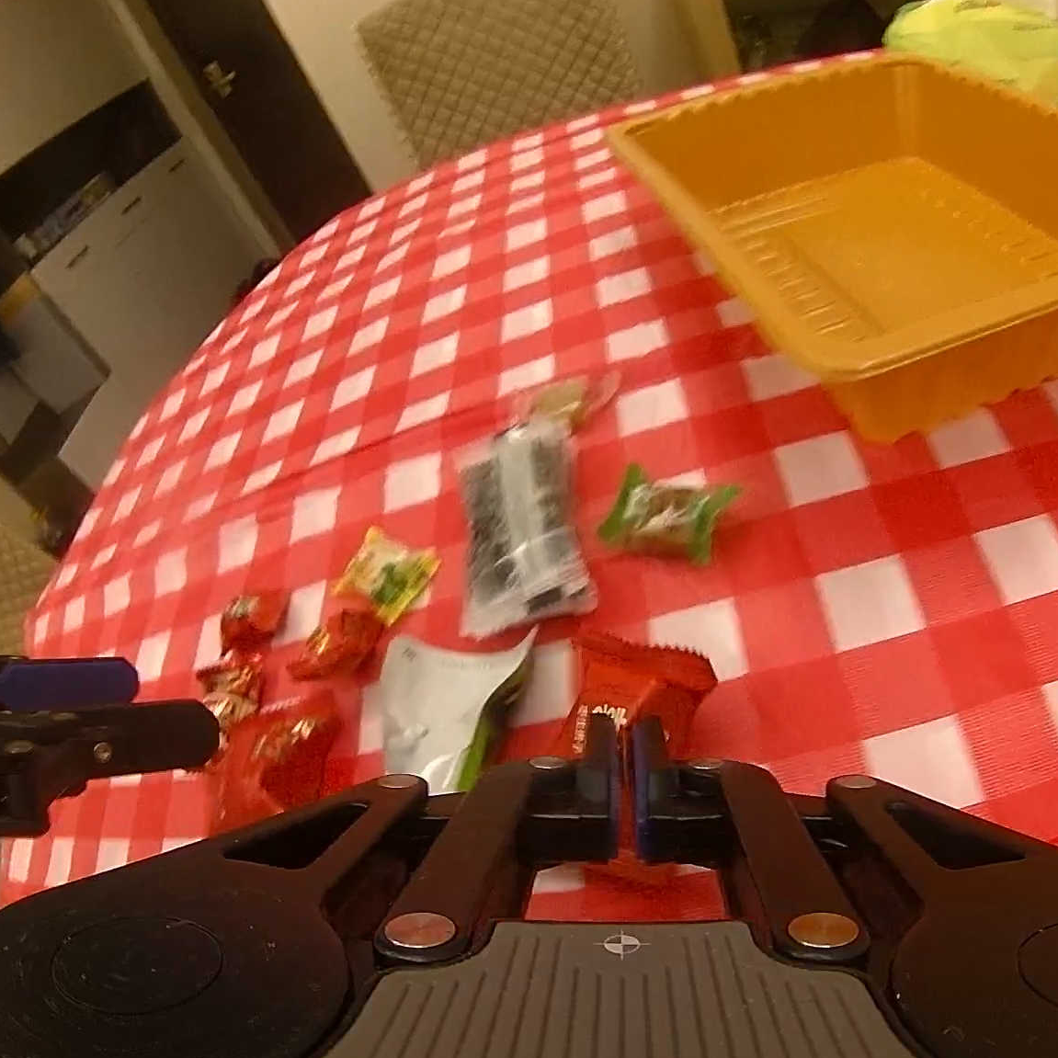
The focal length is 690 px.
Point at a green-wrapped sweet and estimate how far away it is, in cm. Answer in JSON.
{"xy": [667, 520], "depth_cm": 22.6}
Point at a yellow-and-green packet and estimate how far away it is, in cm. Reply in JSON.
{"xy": [384, 575], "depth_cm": 25.5}
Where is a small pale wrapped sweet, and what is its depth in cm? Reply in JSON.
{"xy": [563, 401], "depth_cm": 28.2}
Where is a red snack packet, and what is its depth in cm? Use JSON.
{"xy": [635, 699], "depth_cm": 14.3}
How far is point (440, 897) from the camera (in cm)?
6.3
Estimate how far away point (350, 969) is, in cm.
5.1
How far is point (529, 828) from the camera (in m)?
0.089
